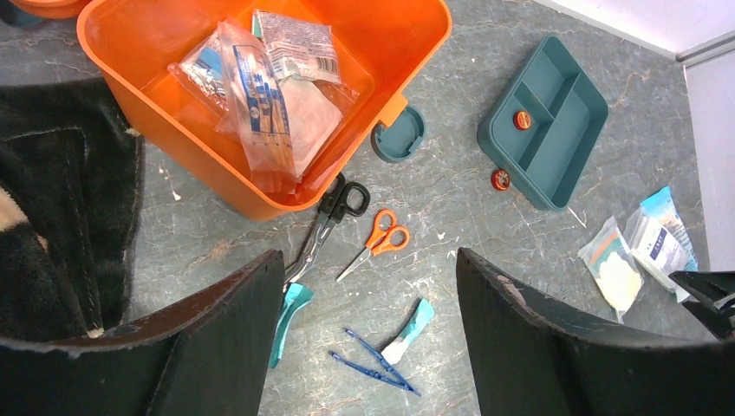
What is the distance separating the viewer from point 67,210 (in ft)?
0.852

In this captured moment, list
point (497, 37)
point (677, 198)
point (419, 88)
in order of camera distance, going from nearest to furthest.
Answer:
point (419, 88), point (497, 37), point (677, 198)

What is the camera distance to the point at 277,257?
0.451 feet

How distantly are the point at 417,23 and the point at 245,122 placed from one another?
6.50 inches

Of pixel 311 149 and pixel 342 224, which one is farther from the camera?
pixel 342 224

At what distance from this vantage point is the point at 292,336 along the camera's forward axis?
337mm

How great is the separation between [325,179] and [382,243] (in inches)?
6.19

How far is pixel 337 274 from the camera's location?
363mm

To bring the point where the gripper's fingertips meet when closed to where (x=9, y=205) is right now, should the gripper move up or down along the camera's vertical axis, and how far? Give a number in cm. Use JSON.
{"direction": "up", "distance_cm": 2.0}

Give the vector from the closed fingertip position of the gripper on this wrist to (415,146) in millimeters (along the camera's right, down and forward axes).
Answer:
(34, -66, 133)

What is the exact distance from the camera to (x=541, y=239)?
492 mm

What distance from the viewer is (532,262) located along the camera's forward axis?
0.479 metres

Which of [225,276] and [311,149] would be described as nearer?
[225,276]

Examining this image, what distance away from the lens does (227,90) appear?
11.94 inches

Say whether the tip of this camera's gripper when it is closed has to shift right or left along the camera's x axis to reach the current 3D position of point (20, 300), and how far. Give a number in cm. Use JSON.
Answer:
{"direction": "left", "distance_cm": 16.3}

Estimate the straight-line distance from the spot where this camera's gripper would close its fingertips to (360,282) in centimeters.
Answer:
23.0

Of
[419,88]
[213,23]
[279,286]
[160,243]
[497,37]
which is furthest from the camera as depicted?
[497,37]

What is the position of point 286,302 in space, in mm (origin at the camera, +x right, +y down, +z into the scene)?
(-77, 82, 331)

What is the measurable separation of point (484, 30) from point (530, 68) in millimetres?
87

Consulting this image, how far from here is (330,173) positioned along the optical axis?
0.243m

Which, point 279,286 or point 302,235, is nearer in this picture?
point 279,286

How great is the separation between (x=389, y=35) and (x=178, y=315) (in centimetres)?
32.4

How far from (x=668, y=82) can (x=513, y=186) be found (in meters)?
0.477

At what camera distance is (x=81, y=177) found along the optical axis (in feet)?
0.899

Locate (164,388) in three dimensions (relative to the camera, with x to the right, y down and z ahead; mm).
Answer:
(-36, 31, 63)

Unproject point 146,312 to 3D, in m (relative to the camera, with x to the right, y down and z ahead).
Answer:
(-0.178, 0.081, 0.291)

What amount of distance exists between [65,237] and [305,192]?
16.9 centimetres
